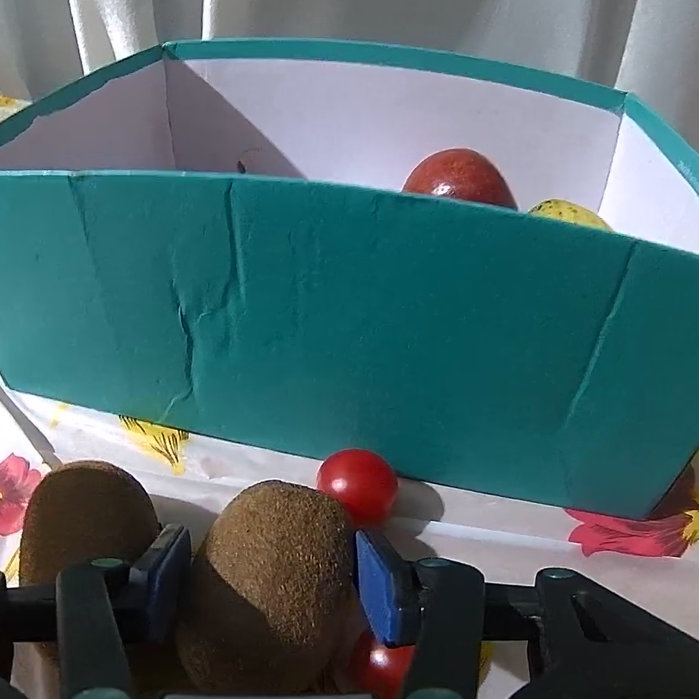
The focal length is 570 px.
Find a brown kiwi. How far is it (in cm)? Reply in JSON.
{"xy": [267, 602], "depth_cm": 11.8}
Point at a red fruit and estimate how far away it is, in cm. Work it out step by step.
Pixel: (359, 479)
Opposite edges: (331, 456), (390, 512)
Size in pixels = √((390 - 331)² + (512 - 456)²) = 81 px
Real size ≈ 2.7 cm
Distance = focal length × real size / size in pixels = 570 × 2.7 / 81 = 19.0 cm
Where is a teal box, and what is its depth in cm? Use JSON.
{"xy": [194, 241], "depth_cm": 15.4}
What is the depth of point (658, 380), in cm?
13.8
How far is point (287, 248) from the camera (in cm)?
14.7
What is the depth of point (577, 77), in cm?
35.7
